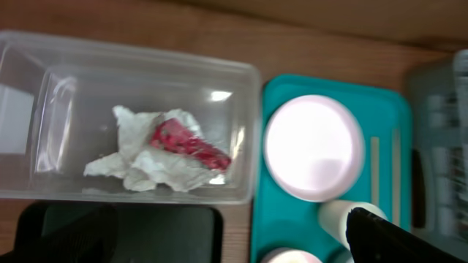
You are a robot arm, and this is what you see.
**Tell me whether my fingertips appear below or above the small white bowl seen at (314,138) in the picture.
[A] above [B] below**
[B] below

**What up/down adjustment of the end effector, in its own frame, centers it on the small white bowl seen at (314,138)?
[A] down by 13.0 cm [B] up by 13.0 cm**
[A] down by 13.0 cm

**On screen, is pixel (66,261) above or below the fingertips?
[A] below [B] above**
[A] below

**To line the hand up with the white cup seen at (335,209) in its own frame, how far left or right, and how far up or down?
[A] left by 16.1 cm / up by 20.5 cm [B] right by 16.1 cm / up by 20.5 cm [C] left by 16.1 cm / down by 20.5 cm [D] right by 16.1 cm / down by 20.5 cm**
[D] right by 16.1 cm / down by 20.5 cm

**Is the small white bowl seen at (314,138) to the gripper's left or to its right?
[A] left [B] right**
[B] right

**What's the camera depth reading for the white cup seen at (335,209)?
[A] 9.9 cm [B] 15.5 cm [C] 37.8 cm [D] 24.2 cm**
[C] 37.8 cm

